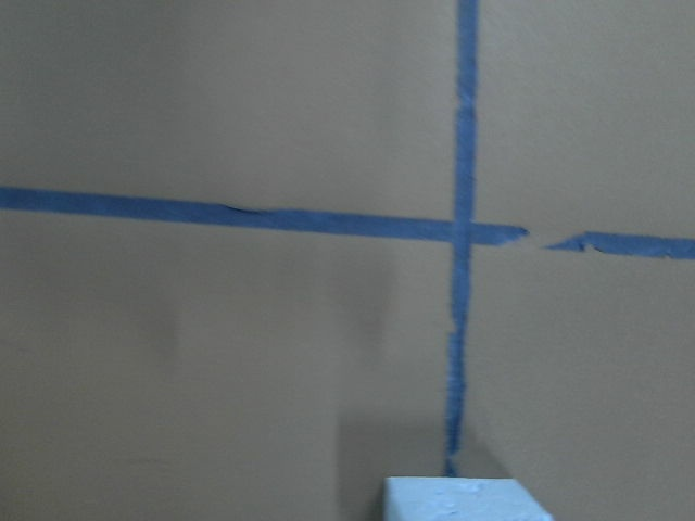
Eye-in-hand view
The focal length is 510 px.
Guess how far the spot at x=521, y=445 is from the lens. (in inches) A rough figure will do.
Somewhere near 10 inches.
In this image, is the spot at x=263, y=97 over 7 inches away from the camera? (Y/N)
Y
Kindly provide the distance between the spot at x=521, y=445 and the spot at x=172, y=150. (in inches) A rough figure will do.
9 inches or so.
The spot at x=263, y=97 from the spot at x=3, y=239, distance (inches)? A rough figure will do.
They're about 5 inches apart.
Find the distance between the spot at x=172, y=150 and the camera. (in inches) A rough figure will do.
9 inches or so.
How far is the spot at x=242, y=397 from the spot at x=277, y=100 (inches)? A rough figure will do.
It's about 6 inches.
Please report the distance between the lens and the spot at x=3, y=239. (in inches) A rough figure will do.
The depth is 9 inches.
